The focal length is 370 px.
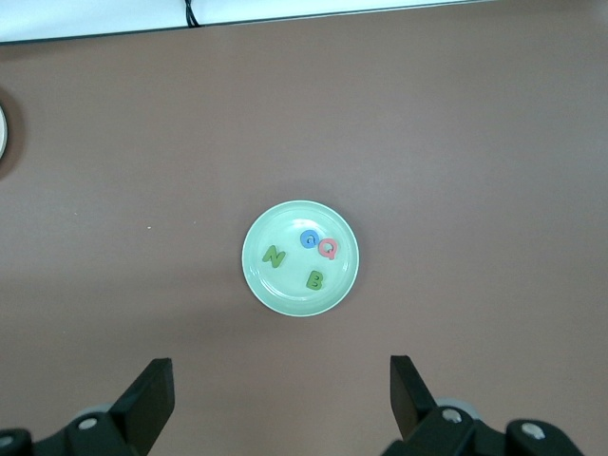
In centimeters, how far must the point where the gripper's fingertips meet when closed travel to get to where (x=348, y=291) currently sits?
46.7

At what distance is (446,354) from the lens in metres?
0.648

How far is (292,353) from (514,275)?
1.365 feet

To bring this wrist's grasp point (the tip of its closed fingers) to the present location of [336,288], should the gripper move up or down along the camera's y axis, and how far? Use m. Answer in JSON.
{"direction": "down", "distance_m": 0.042}

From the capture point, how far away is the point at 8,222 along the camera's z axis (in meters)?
0.650

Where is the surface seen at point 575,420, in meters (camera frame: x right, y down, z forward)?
(0.477, 0.339, 0.647)

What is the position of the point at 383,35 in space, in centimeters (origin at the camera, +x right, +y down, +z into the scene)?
(13.3, -33.6, 63.2)

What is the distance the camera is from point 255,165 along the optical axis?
0.642 m

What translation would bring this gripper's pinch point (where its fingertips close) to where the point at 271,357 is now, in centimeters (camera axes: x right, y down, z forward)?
(-5.1, 16.8, 48.9)

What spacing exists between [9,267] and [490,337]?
86.6 centimetres

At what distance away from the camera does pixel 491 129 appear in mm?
634

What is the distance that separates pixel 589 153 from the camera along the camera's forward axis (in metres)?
0.633

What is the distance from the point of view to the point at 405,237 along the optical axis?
64.3 cm

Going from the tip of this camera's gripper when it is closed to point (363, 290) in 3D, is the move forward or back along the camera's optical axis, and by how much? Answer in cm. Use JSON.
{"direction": "forward", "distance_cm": 48.3}

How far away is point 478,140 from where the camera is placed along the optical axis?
0.635 meters

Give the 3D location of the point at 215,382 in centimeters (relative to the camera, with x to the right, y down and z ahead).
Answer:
(-16.3, 27.4, 65.6)

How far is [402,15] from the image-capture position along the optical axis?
631 millimetres

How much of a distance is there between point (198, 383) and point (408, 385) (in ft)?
2.039

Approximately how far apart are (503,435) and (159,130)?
666mm

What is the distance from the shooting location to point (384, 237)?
2.110ft

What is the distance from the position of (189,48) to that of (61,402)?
67.5 centimetres

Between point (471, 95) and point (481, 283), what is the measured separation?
0.328 m
